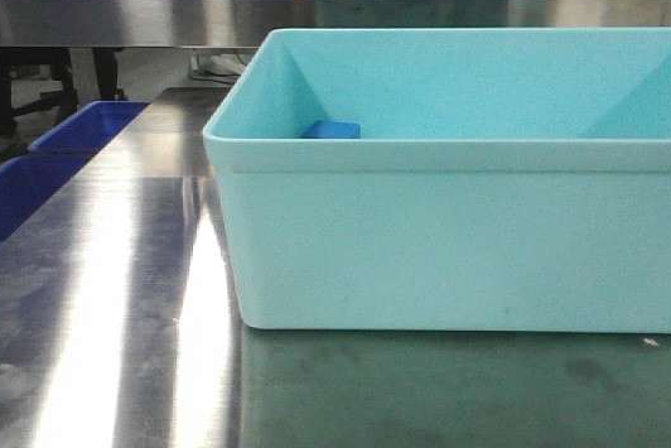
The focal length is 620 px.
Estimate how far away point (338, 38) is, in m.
0.469
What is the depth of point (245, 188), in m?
0.259
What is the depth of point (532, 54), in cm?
46.7
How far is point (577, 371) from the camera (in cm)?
29.7
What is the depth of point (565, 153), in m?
0.249
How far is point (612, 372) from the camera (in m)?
0.298
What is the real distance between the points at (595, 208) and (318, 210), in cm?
11.8
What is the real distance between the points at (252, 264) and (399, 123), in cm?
24.1
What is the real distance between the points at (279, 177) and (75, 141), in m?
1.203
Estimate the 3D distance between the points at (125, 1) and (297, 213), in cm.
48.8
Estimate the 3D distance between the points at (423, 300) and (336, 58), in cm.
24.6
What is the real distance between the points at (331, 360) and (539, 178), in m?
0.130
